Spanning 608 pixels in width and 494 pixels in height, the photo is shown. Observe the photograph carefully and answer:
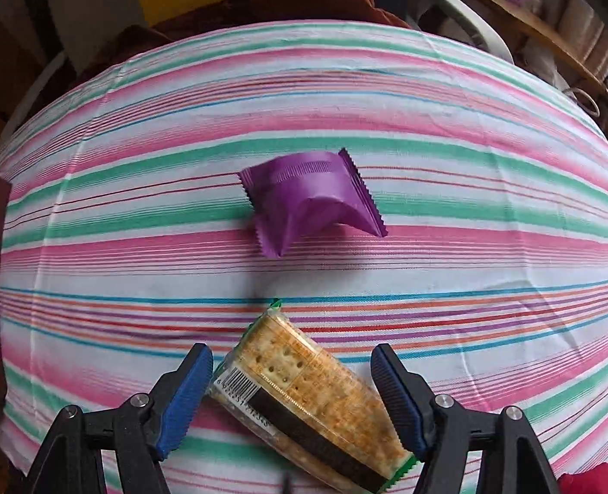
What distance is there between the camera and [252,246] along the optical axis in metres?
0.141

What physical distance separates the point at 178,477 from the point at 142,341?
8.7 centimetres

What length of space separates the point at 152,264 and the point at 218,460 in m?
0.120

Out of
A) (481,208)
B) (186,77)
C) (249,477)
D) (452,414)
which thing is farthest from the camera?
(186,77)

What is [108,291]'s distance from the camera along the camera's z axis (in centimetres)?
13.7

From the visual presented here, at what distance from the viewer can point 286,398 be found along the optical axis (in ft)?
0.316

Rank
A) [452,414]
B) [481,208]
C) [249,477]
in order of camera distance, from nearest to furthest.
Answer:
[452,414]
[249,477]
[481,208]

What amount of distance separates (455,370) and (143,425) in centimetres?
14.4

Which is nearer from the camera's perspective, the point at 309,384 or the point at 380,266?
the point at 309,384

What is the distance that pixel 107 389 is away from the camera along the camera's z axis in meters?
0.115

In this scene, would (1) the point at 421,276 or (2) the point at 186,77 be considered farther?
(2) the point at 186,77

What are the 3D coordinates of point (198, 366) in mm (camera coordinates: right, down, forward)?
(-40, 46, 89)

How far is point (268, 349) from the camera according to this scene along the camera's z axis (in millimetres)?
103

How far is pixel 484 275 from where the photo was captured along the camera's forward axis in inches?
5.13

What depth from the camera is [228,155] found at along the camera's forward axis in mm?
163

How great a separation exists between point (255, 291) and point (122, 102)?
25.0 centimetres

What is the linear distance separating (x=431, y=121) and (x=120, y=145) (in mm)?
252

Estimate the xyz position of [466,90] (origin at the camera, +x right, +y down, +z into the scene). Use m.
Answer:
(0.153, -0.150, 0.182)

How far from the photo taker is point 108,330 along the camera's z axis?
0.128 m

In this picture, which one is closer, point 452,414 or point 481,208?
point 452,414

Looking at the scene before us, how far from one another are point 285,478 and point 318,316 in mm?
90

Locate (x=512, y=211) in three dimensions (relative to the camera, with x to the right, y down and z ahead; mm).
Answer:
(147, -28, 143)

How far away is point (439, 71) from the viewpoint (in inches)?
7.52
